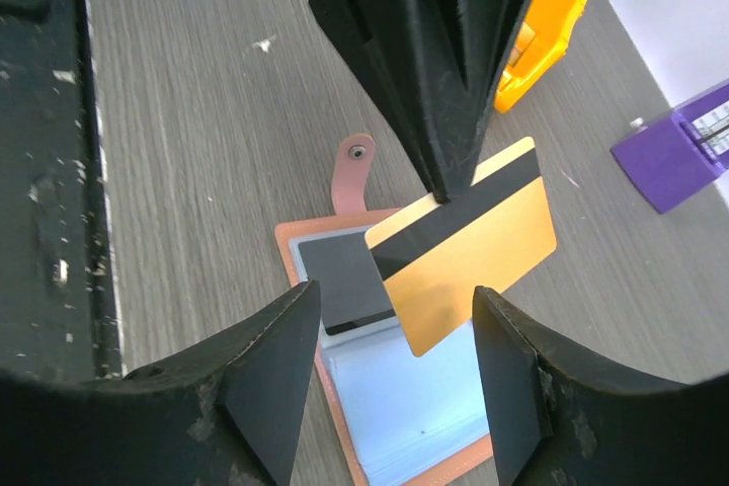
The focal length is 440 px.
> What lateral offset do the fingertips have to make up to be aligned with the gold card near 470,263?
0.029 m right
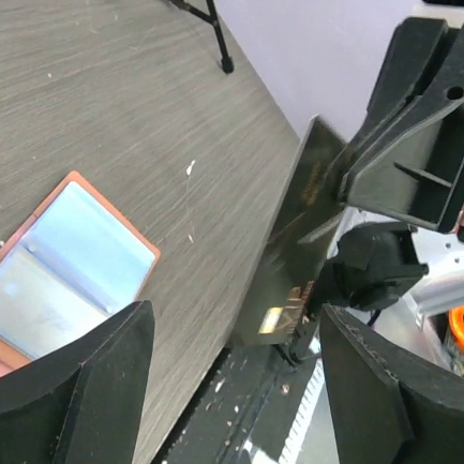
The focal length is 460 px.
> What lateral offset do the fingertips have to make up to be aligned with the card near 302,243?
0.026 m right
